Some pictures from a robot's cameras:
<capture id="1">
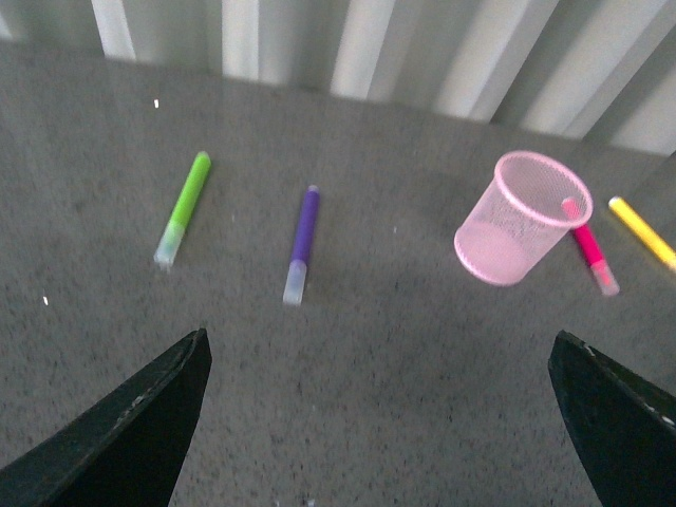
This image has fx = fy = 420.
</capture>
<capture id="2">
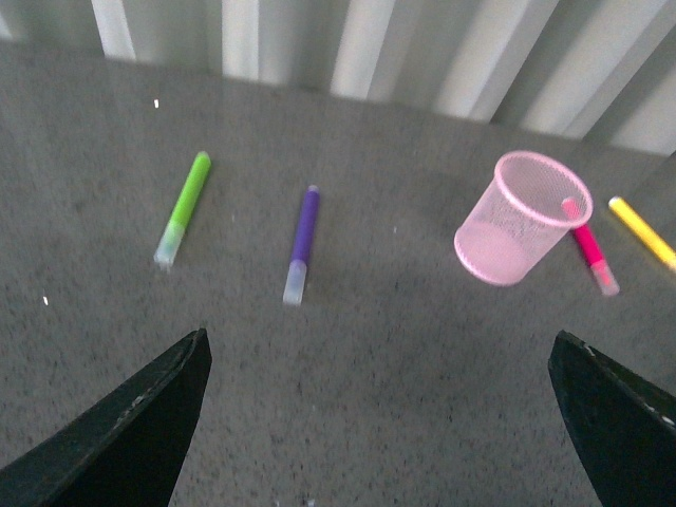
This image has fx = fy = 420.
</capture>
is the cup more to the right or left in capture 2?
right

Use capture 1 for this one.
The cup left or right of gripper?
right

